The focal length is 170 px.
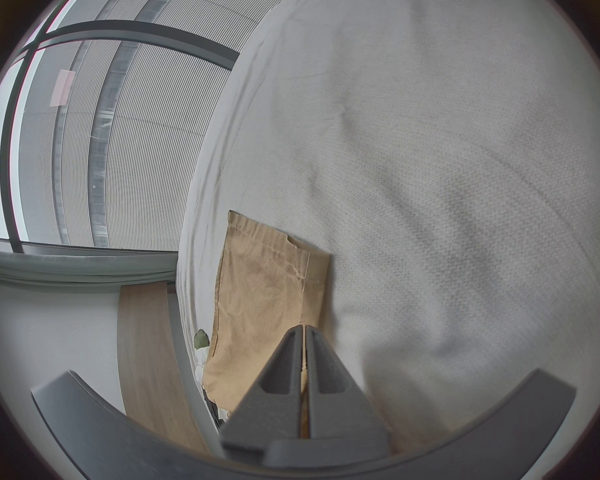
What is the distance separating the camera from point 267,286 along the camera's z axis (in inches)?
7.11

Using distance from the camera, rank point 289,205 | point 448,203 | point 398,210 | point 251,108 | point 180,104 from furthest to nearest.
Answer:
point 180,104, point 251,108, point 289,205, point 398,210, point 448,203

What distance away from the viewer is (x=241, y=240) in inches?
9.53

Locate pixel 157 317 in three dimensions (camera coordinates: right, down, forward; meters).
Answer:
(-0.987, 0.536, 0.899)

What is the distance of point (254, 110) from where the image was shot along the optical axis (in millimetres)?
260

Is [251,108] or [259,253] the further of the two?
[251,108]

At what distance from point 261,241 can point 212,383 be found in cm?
37.9

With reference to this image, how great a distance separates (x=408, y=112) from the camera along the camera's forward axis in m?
0.082

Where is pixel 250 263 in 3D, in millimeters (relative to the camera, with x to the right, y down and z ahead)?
(-65, 30, 216)

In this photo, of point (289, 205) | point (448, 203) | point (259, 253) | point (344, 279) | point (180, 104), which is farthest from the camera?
point (180, 104)

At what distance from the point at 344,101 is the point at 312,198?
0.093 metres

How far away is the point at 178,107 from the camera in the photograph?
0.686 metres

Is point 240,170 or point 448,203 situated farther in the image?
point 240,170

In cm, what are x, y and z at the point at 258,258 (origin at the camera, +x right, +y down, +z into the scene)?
(-5.0, 2.2, 20.0)

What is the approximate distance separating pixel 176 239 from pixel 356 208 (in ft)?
4.598

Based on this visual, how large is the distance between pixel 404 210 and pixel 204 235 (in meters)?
0.469

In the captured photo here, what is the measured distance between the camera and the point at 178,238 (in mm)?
1124

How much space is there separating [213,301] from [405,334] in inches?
15.60

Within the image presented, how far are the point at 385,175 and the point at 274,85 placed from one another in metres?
0.261

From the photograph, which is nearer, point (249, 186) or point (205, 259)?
point (249, 186)

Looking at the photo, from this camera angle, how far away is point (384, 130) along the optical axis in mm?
96

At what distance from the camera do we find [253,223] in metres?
0.220

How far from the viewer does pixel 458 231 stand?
0.210 ft
